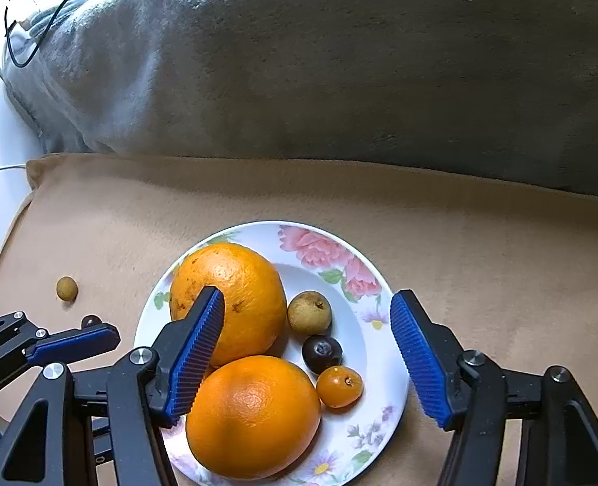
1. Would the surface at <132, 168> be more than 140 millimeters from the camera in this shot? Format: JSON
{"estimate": true}
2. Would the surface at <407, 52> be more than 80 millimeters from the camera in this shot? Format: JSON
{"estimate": true}
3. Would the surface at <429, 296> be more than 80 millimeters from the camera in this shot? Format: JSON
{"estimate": true}
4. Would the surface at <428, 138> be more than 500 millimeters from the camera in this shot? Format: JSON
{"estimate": false}
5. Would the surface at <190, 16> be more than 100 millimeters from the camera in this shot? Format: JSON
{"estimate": true}
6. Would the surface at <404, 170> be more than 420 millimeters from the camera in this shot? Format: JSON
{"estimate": false}
